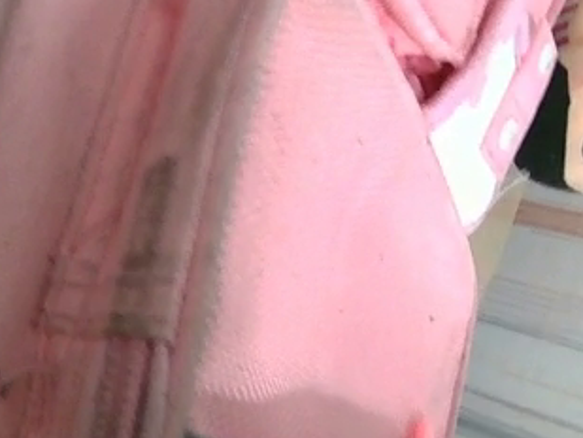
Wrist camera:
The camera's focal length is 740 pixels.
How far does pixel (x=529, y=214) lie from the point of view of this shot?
roughly 822 millimeters
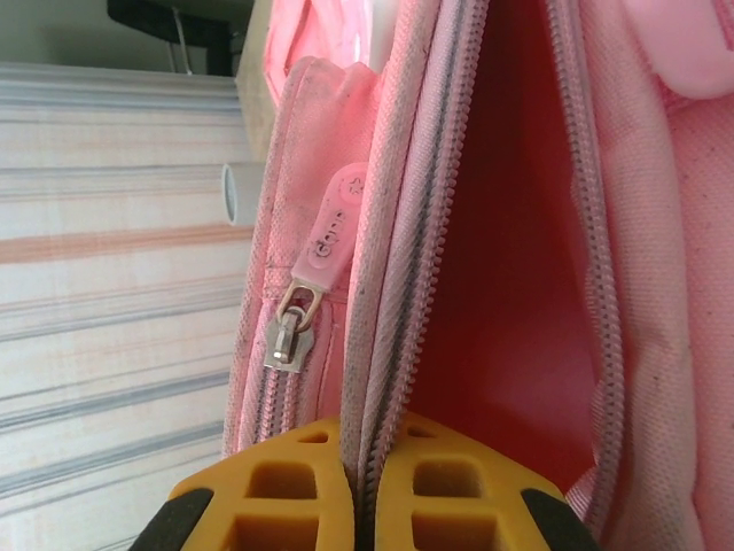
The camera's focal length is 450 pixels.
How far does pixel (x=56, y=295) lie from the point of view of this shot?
roughly 618 millimeters
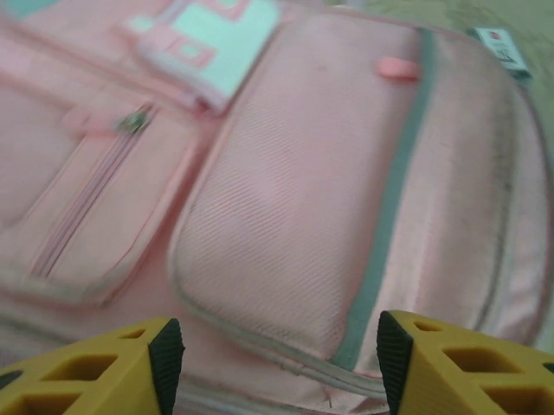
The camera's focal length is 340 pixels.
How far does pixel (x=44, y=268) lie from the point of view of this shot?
roughly 155 millimeters
